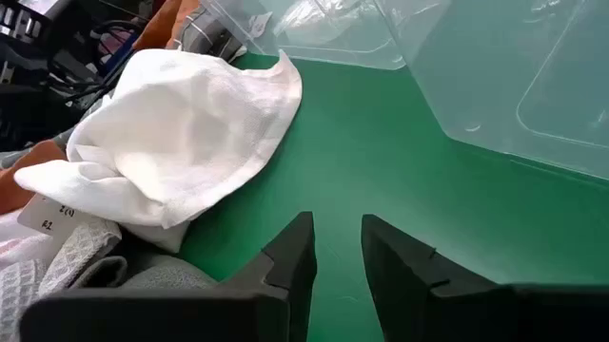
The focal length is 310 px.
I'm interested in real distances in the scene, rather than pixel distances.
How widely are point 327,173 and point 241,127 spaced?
0.08 m

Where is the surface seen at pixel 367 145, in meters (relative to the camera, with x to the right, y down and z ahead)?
(0.040, -0.017, 0.200)

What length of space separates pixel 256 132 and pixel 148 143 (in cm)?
8.3

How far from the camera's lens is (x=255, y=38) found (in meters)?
0.33

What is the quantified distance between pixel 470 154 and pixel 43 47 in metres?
0.55

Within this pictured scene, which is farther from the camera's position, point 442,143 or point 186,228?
point 186,228

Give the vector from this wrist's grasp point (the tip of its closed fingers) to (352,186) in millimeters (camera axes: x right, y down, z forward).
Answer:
(18, -10, 81)

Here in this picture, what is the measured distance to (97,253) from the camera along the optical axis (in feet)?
0.66

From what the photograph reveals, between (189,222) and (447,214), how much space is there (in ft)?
0.65

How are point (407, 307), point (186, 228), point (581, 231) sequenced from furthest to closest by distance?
point (186, 228), point (581, 231), point (407, 307)

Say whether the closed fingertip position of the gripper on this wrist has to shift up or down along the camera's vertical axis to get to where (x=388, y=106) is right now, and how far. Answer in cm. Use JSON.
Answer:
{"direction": "up", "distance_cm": 6.3}

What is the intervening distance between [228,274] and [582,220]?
189mm

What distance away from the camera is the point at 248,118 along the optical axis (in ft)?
0.81

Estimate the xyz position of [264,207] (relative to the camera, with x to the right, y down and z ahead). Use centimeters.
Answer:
(-3.0, 2.5, 22.1)

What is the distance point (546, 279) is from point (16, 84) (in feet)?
1.93

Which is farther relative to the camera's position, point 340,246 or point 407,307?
point 340,246

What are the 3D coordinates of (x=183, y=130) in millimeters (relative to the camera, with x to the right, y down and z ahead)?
(-95, -32, 238)

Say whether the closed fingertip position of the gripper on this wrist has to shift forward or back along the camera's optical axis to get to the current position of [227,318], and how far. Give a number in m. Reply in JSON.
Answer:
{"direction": "back", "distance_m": 0.073}

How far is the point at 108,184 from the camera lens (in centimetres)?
20.5

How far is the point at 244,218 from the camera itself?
0.740ft

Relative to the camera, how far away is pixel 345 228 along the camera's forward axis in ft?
0.58

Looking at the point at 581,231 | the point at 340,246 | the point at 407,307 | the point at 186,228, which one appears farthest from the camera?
the point at 186,228

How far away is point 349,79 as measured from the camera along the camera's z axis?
246 millimetres

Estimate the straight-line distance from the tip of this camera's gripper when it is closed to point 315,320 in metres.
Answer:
0.08

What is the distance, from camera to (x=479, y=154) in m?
0.16

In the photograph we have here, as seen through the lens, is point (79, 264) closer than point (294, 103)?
Yes

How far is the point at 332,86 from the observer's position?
0.828 ft
